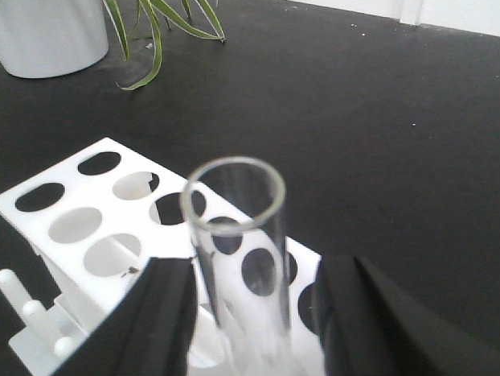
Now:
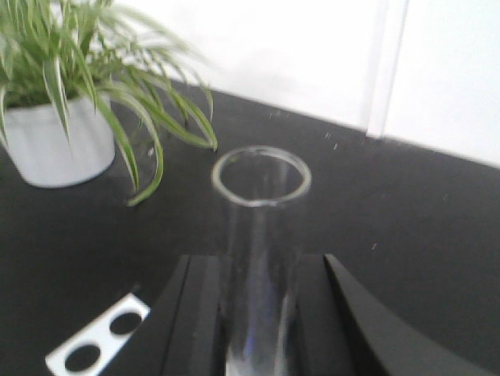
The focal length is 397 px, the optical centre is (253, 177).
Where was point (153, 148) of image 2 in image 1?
[151, 41]
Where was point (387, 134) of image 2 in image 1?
[423, 21]
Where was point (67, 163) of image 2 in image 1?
[52, 46]
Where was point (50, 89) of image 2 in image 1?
out of view
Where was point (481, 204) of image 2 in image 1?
out of view
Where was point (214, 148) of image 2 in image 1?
[222, 38]
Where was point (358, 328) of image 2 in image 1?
on the gripper
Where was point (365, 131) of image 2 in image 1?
[398, 19]
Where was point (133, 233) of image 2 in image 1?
[128, 117]
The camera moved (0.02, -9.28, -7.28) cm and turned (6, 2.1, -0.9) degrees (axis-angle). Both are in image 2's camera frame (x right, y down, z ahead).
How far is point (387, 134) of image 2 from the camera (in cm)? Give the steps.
Same point in image 1: (423, 21)
Lens distortion: small
Corrected for the turn = (423, 21) rotated by (-6, -2.1, 0.9) degrees = (403, 72)
Parallax in y = 72 - 134 = -62 px
Pixels from centre = 72 - 177 = -105 px
Depth = (focal length * move down - pixels from centre * move ahead) / parallax = (397 * (-9.28) - (-105) * (-7.28)) / (-62) = (-3684.16 - 764.4) / (-62) = -4448.56 / (-62) = 71.8 cm
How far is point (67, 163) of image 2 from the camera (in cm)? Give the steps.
Same point in image 1: (52, 46)
Lens distortion: small
Corrected for the turn = (52, 46) rotated by (-6, -2.1, 0.9) degrees = (41, 86)
Parallax in y = 86 - 163 = -77 px
Pixels from centre = 86 - 177 = -91 px
Depth = (focal length * move down - pixels from centre * move ahead) / parallax = (397 * (-9.28) - (-91) * (-7.28)) / (-77) = (-3684.16 - 662.48) / (-77) = -4346.64 / (-77) = 56.4 cm
